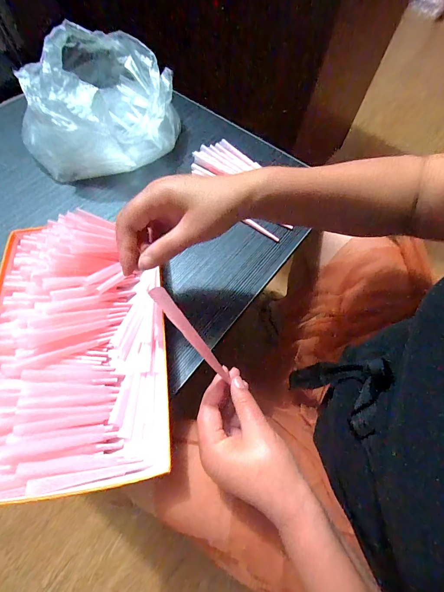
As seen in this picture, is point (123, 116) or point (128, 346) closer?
point (128, 346)

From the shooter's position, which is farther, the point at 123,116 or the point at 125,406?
the point at 123,116

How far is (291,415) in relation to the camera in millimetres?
439

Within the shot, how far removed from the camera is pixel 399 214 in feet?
1.036

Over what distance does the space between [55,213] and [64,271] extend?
0.494 ft

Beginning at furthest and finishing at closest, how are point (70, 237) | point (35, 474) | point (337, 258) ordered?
point (337, 258) → point (70, 237) → point (35, 474)

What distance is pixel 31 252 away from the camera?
1.203 ft

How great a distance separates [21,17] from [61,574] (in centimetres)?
120.2

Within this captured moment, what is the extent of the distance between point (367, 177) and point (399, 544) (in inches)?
13.01

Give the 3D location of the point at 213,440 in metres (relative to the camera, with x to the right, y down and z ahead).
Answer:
(-0.008, 0.132, 0.272)

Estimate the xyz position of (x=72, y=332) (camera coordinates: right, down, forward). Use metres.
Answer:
(-0.170, 0.041, 0.335)

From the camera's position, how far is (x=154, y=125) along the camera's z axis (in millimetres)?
463

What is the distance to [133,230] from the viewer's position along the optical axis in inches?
10.66

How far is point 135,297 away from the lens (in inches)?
15.36

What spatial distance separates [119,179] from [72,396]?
34.5 centimetres

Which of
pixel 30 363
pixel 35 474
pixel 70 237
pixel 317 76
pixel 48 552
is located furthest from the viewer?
pixel 317 76

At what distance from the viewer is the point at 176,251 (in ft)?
0.901

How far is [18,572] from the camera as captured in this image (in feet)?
2.164

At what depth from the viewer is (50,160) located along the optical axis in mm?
459

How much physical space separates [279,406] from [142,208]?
14.14 inches

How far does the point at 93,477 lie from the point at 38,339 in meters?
0.148

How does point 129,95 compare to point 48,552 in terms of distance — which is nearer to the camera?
point 129,95

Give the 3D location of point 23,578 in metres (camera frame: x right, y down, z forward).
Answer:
(-0.445, 0.633, 0.664)
